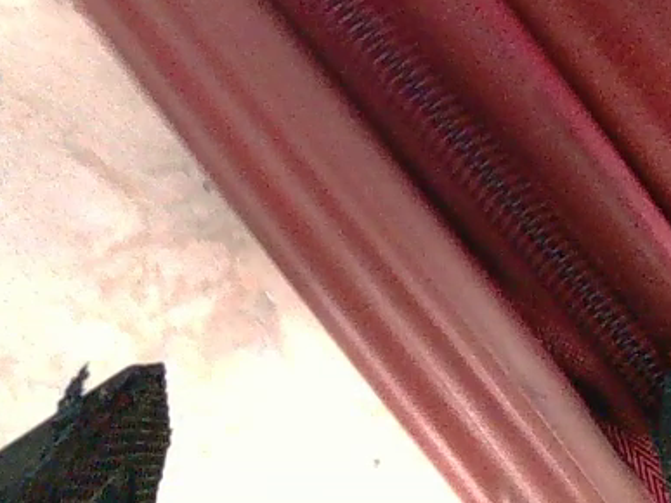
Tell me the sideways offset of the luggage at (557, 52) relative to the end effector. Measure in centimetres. 1.7 centimetres to the right.
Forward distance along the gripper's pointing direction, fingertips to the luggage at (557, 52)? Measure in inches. About 0.4 inches.
